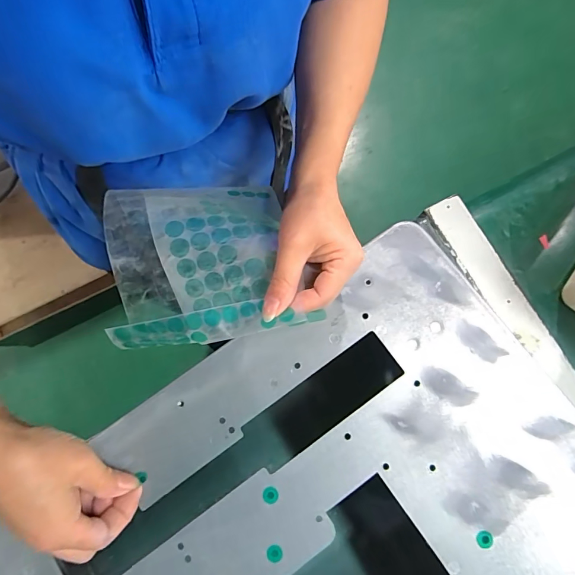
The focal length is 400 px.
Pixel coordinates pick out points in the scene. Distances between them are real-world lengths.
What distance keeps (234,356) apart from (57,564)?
7.71 inches

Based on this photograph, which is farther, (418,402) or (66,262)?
(66,262)

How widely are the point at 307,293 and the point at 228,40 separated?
6.36 inches

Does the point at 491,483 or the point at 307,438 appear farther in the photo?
the point at 307,438

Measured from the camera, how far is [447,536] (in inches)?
11.42

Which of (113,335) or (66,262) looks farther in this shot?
(66,262)

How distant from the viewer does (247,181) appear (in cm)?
42.1

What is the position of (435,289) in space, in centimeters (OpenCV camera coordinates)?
(12.4, 0.2, 33.0)

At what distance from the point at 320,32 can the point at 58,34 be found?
19.0cm

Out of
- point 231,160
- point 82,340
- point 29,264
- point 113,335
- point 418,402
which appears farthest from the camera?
point 82,340

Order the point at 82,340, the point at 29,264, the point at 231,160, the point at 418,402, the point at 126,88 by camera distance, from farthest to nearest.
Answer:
1. the point at 82,340
2. the point at 29,264
3. the point at 231,160
4. the point at 418,402
5. the point at 126,88

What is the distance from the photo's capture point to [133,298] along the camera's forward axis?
302 millimetres

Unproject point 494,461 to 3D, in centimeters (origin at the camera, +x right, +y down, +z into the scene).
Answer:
(15.7, 13.2, 30.1)

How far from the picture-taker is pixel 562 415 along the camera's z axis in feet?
0.995

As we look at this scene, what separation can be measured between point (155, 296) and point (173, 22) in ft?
0.585

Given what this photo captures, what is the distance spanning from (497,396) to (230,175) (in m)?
0.313

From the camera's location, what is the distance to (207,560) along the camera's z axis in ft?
0.958

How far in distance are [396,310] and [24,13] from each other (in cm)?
29.2

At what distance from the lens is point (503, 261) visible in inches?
18.28

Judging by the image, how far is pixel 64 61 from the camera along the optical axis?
0.198 m

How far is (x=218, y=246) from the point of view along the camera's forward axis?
0.292 meters

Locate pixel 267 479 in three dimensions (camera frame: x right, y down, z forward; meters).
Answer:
(-0.015, 0.147, 0.302)

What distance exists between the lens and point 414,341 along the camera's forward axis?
1.042 feet
